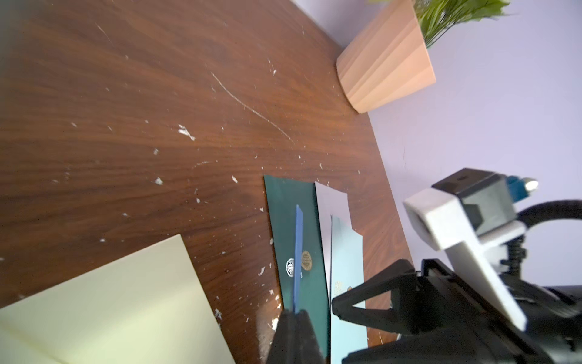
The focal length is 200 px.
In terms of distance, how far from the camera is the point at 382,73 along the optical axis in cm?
45.1

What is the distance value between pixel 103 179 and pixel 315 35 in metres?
0.511

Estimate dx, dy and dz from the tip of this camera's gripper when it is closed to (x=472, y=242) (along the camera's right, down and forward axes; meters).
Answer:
(0.105, -0.027, 0.023)

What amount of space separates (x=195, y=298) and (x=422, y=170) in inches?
25.46

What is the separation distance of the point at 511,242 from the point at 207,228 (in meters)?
0.212

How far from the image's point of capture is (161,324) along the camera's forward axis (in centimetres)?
14.3

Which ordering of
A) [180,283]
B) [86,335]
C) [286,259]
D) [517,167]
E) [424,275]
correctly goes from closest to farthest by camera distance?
[86,335] < [180,283] < [424,275] < [286,259] < [517,167]

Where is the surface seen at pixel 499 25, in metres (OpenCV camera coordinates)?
(0.480, -0.374, 0.474)

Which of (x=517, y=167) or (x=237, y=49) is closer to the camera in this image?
(x=237, y=49)

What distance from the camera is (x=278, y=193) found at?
0.256 metres

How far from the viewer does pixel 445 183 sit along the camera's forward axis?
137mm

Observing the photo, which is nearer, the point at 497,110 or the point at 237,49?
the point at 237,49

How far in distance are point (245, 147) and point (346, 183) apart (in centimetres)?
23.8

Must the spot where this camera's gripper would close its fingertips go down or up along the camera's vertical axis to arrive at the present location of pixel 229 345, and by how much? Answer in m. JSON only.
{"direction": "down", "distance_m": 0.066}

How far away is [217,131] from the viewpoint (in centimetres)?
21.5

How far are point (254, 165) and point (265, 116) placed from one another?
0.253ft

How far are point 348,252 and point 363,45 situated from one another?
0.419 meters

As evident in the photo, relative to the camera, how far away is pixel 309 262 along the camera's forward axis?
0.883ft

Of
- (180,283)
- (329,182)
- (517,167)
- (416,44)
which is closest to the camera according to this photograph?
(180,283)

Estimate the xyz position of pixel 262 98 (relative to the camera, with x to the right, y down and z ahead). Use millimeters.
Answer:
(-39, -128, 281)

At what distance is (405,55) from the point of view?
1.352ft

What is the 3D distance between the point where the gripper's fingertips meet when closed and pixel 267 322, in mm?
129

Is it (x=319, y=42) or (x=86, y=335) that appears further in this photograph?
(x=319, y=42)

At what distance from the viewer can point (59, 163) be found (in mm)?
126

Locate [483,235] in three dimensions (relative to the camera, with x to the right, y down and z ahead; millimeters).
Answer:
(110, 20, 117)

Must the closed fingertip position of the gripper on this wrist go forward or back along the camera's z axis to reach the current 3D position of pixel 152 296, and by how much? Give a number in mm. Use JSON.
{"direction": "forward", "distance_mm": 48}

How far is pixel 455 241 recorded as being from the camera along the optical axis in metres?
0.120
